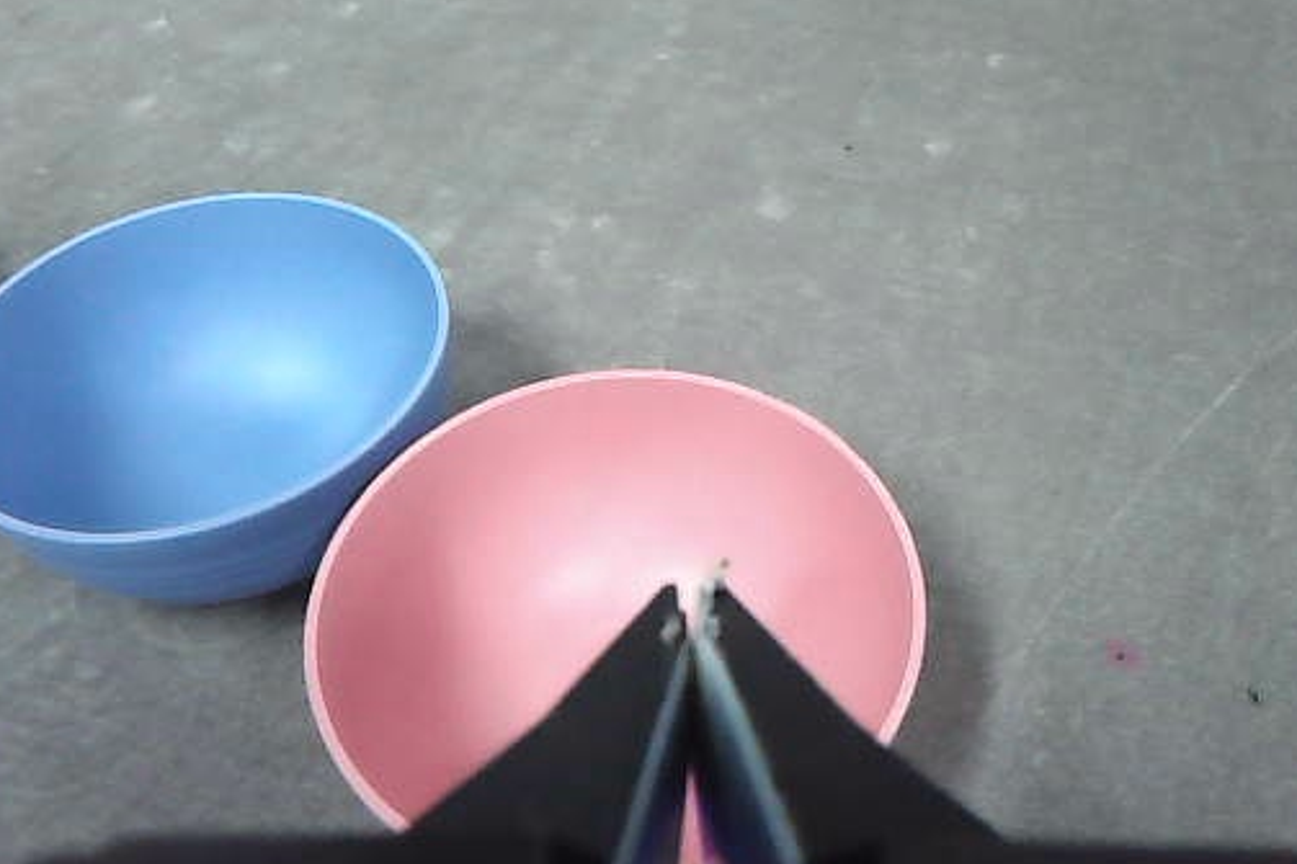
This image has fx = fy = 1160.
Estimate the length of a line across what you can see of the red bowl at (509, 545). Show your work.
Physical size: about 14.9 cm
Edges: (306, 633), (907, 525)
Apparent size = sqrt((907 - 306)^2 + (633 - 525)^2) = 611 px
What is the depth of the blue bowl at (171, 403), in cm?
36.8
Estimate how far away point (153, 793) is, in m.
0.327
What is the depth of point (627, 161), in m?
0.535
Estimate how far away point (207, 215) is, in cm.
39.8
